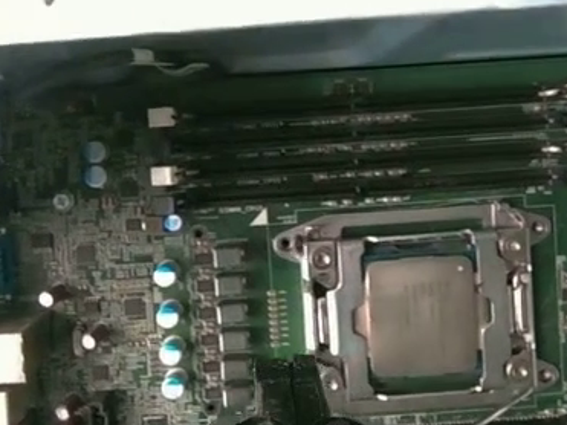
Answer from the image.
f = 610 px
What's the minimum gripper opening that fits around the black metal-framed socket at pixel x=427, y=315 in millimeters?
81
How far away from the viewer does the black metal-framed socket at pixel x=427, y=315 sit in millimeters?
218
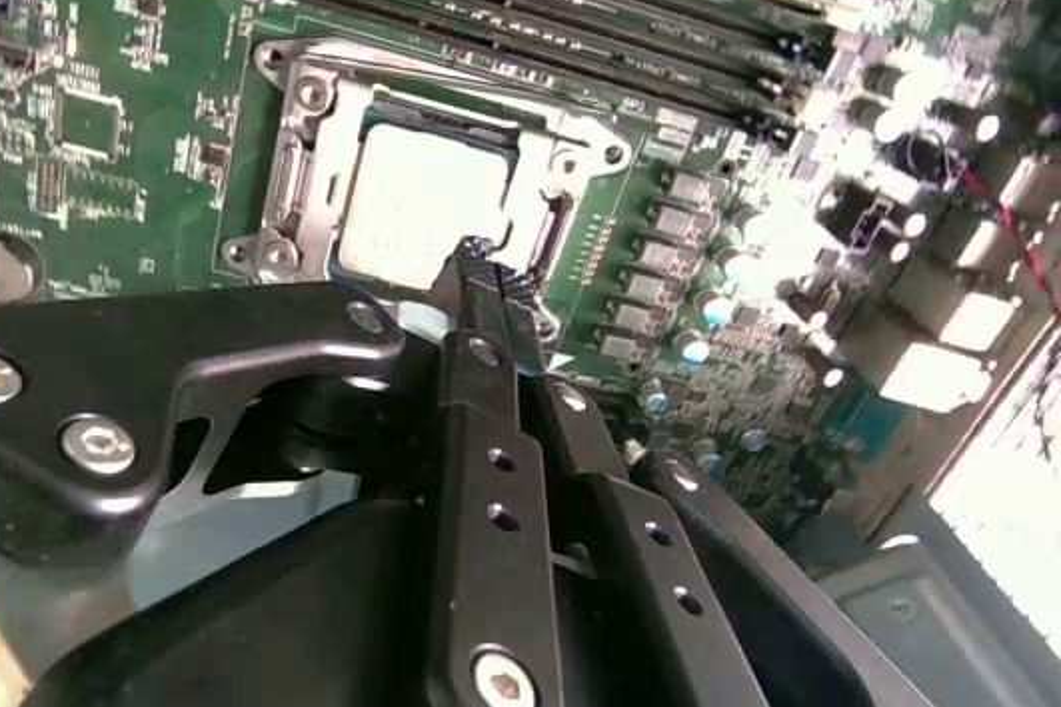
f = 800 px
What's the minimum gripper opening that fits around the cpu at pixel x=426, y=202 in millimeters?
42
How far away from the viewer does the green motherboard at pixel x=84, y=98 sit in millimeters?
209
